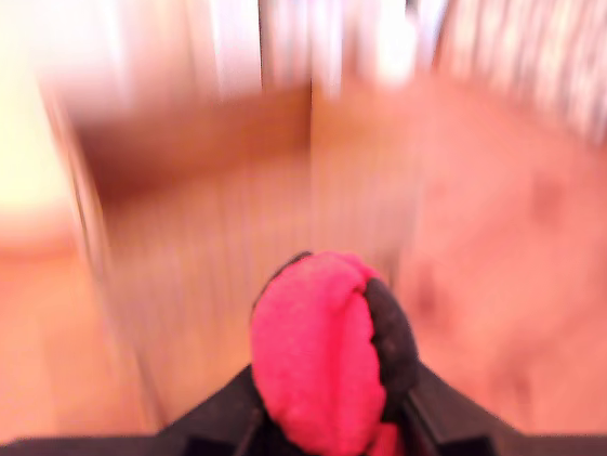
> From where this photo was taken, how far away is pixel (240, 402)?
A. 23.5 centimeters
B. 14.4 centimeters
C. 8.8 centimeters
C
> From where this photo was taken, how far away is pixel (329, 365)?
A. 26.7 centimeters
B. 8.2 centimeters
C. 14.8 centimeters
B
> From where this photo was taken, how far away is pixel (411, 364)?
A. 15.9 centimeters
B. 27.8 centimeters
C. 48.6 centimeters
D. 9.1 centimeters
D
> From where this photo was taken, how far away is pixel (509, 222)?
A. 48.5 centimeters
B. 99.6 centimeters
A
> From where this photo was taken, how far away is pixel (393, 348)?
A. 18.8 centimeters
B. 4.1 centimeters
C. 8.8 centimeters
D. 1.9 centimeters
C
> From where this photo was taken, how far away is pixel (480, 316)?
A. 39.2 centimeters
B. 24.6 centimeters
A
